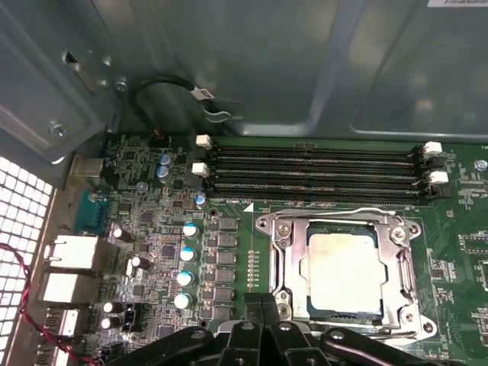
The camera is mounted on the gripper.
Operator: I'm wondering how far the green motherboard at (229, 191) is from the cpu at (340, 272).
Robot: 8.4 cm
Operator: What is the depth value of the cpu?
Robot: 17.3 cm
Operator: 3 cm of clearance, enough for the cpu? Yes or no?
Robot: no
